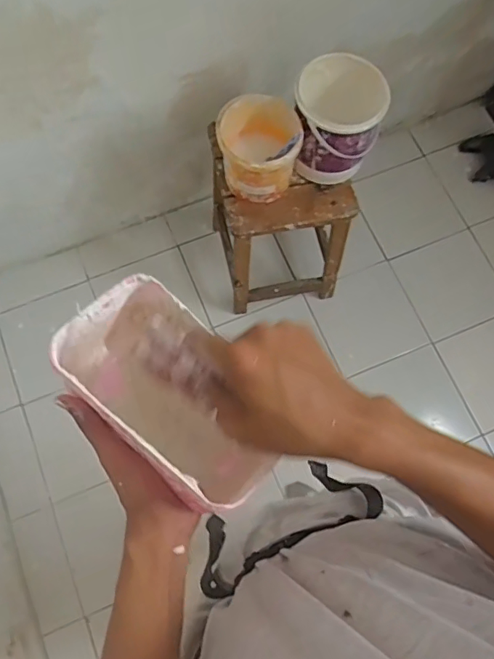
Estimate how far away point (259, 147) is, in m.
1.00
